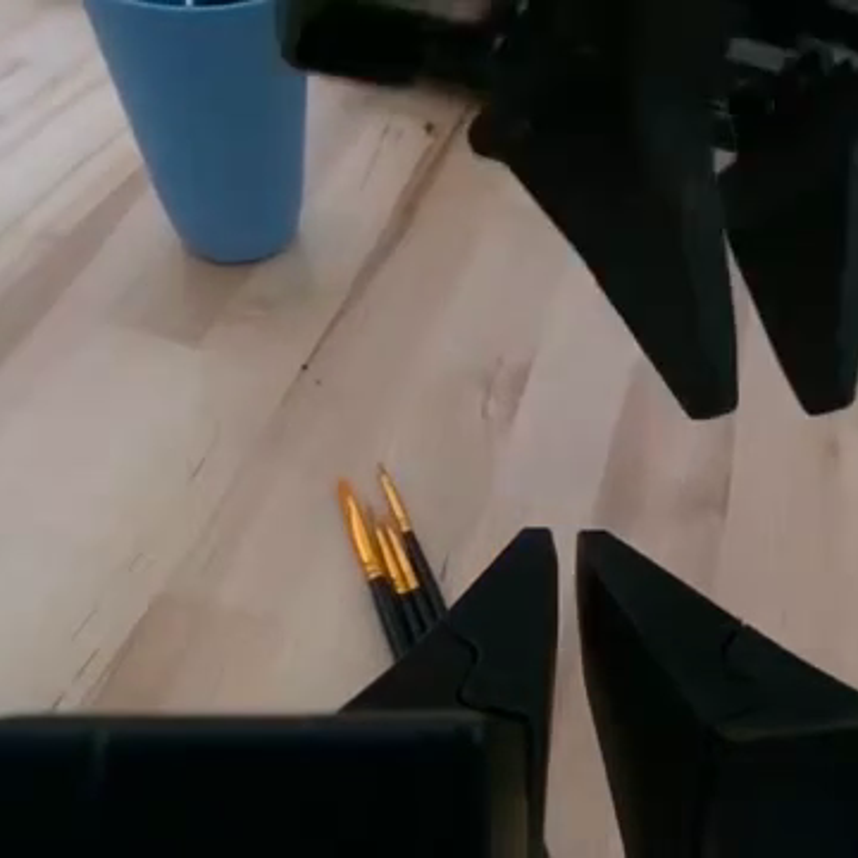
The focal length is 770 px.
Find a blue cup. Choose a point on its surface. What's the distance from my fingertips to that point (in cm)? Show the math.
Where the fingertips would meet: pixel (568, 570), depth ≈ 11.0 cm
Blue cup: pixel (208, 84), depth ≈ 28.5 cm
Forward = object depth - fingertip depth = 28.5 - 11.0 = 17.5 cm
Right of the fingertips ≈ -11.8 cm
Down from the fingertips ≈ -15.0 cm
Distance = sqrt(forward^2 + right^2 + down^2) = sqrt(17.5^2 + (-11.8)^2 + (-15.0)^2) = 25.9 cm
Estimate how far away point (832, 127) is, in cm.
16.5
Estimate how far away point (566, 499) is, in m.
0.300
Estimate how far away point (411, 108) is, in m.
0.466
